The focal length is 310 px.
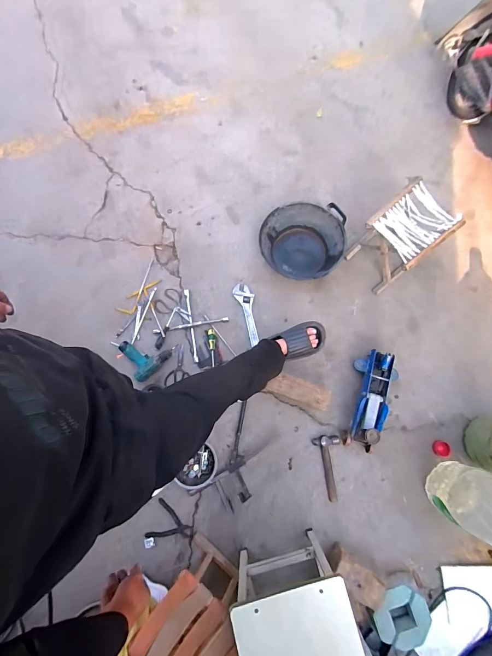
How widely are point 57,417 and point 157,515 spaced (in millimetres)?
1158

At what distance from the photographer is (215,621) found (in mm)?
935

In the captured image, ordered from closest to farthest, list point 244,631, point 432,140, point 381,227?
point 244,631, point 381,227, point 432,140

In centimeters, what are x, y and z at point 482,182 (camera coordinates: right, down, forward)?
(116.4, -71.5, 151.7)

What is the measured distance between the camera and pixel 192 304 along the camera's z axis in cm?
140.6

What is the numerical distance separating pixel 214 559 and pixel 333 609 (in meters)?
0.50

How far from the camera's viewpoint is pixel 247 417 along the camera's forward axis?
4.245ft

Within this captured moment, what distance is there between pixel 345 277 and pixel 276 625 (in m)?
1.25

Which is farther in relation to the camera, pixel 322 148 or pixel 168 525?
pixel 322 148

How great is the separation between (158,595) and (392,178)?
6.564ft

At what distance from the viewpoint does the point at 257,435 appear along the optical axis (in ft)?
4.19

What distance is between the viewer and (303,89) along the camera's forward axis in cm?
168.6

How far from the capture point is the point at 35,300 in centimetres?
143.9

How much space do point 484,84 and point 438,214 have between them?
0.77m

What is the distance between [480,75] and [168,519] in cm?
237.0

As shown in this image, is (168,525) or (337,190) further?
(337,190)

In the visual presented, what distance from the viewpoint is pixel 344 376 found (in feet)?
4.32

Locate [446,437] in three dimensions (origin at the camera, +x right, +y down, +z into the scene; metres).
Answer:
(0.823, 0.448, 1.270)

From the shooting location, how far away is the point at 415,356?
4.357ft

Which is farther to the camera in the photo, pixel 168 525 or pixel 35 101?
pixel 35 101

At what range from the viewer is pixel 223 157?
1575 mm

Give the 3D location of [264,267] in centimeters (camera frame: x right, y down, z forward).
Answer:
(8.6, -27.6, 141.4)

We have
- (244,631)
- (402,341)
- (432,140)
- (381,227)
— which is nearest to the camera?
(244,631)
